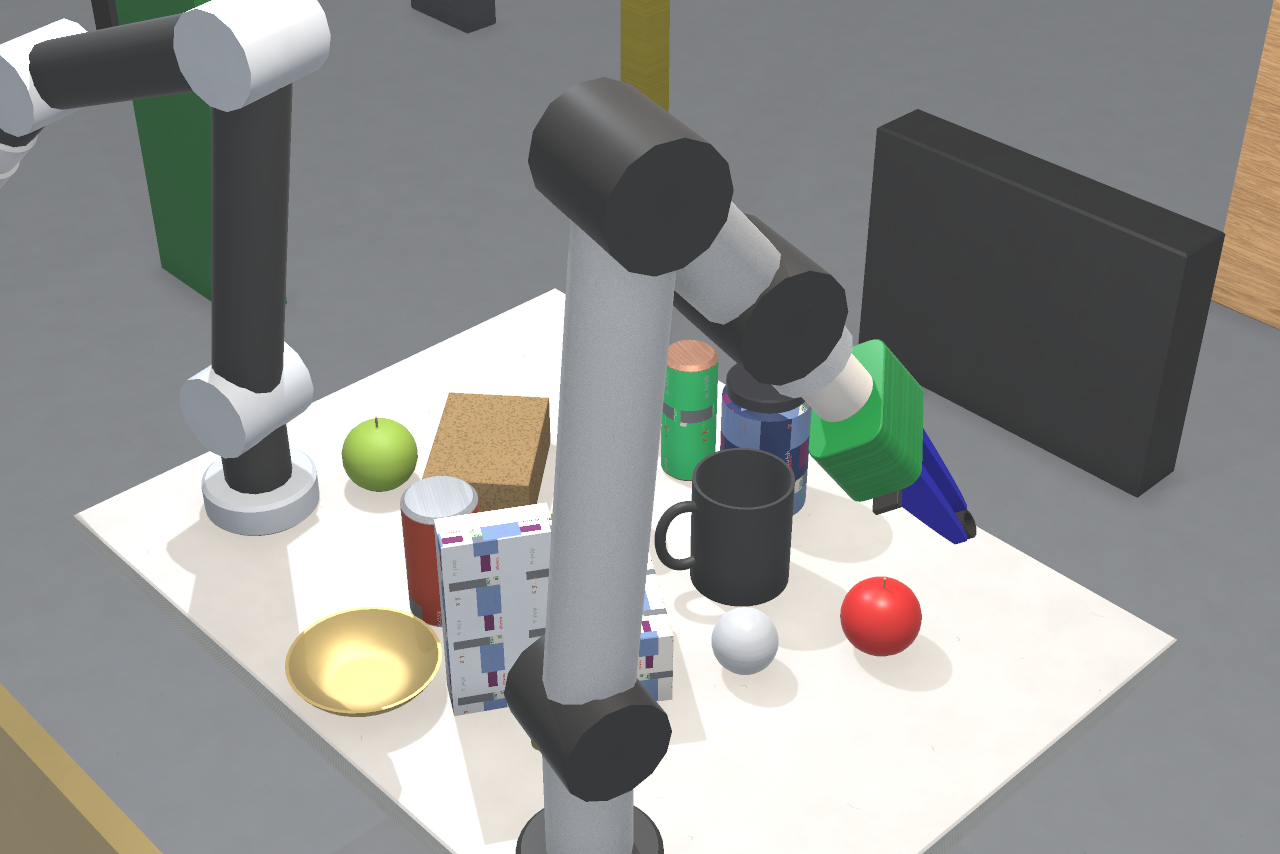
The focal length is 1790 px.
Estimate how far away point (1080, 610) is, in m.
1.586
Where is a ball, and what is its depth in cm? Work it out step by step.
Pixel: (744, 641)
Edge pixels: (721, 617), (768, 664)
Span in pixels = √((768 - 721)² + (664 - 617)²) = 66 px
True span ≈ 5.5 cm
Depth = focal length · true span / span in pixels = 1790 · 5.5 / 66 = 149.2 cm
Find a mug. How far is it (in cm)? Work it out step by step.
Pixel: (732, 537)
Edge pixels: (718, 602), (728, 449)
Span in pixels = √((728 - 718)² + (602 - 449)²) = 153 px
True span ≈ 13.6 cm
Depth = focal length · true span / span in pixels = 1790 · 13.6 / 153 = 159.1 cm
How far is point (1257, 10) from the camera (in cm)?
428.7
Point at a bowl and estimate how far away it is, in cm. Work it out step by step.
Pixel: (363, 661)
Edge pixels: (285, 662), (440, 662)
Span in pixels = 440 - 285 = 155 px
True span ≈ 12.9 cm
Depth = focal length · true span / span in pixels = 1790 · 12.9 / 155 = 149.0 cm
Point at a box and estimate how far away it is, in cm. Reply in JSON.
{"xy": [493, 447], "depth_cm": 169.0}
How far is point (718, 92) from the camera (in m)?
3.904
